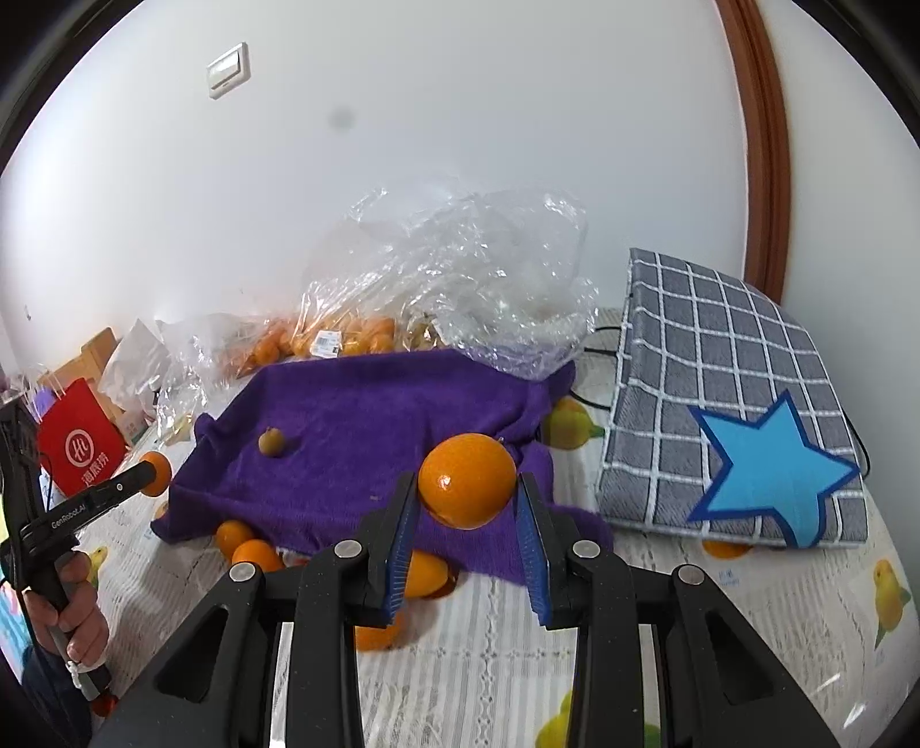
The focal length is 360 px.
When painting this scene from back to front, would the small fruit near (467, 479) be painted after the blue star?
Yes
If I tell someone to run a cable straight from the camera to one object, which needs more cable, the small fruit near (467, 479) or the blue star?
The blue star
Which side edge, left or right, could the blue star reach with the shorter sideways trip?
Right
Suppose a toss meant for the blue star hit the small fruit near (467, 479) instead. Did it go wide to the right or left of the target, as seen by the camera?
Left
